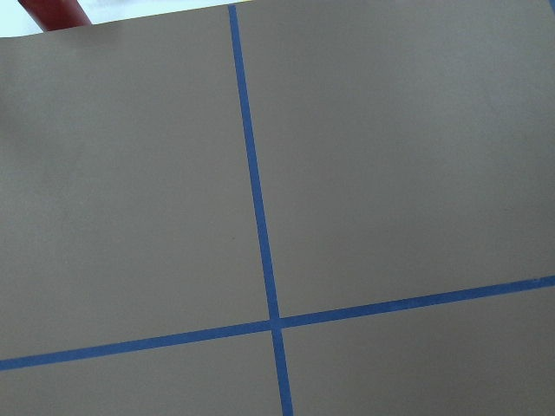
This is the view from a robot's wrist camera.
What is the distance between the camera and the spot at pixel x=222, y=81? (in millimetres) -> That's 484 mm.
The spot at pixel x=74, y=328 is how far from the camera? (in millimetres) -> It's roughly 408 mm from the lens.
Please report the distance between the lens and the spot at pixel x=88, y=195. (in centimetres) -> Roughly 44.9 cm.
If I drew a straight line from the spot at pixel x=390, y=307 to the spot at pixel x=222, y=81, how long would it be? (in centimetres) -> roughly 31.9 cm
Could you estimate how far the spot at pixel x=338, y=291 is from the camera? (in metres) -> About 0.409 m from the camera.
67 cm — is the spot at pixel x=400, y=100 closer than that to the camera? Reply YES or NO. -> YES.
